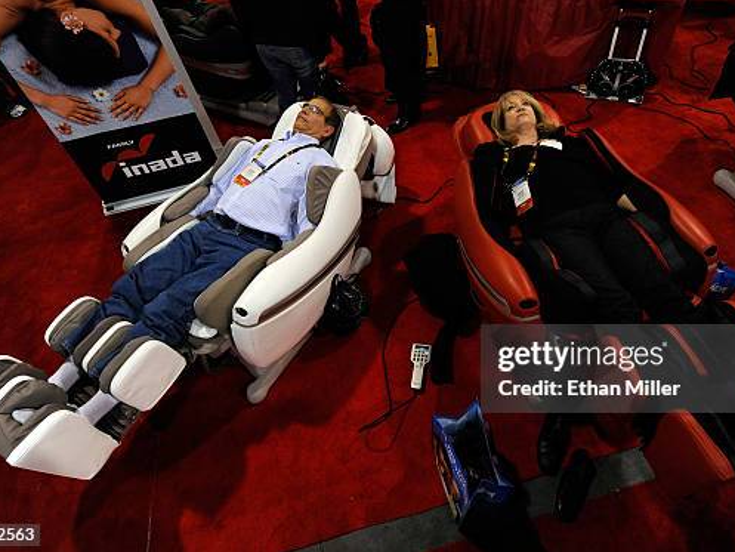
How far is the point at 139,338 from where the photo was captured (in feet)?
5.37

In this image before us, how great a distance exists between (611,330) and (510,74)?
260 cm

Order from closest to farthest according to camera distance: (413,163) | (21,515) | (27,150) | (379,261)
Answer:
(21,515), (379,261), (413,163), (27,150)

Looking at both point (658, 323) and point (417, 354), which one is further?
point (417, 354)

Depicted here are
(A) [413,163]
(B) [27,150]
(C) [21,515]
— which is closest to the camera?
(C) [21,515]

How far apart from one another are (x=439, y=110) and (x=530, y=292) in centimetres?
238

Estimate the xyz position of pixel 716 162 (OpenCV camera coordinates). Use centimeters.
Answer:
(230, -75, 284)

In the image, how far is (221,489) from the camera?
1.89m

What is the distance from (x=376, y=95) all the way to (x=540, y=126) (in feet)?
6.55

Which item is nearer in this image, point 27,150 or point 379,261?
point 379,261

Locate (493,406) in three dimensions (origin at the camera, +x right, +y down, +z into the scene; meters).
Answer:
(0.56, 0.57, 1.98)

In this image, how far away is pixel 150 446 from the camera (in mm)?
2051

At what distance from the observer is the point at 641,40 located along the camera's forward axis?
313 centimetres

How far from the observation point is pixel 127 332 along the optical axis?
1.67 meters

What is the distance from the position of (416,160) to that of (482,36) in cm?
113

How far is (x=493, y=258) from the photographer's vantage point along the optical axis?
68.9 inches

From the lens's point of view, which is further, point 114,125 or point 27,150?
point 27,150

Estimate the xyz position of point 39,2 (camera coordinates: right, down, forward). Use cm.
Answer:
(-149, -125, 220)

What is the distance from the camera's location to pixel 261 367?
76.5 inches

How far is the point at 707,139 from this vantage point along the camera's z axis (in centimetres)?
299

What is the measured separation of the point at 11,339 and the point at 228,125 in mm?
2189

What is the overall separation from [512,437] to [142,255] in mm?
1740

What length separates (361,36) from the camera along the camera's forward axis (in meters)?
4.07
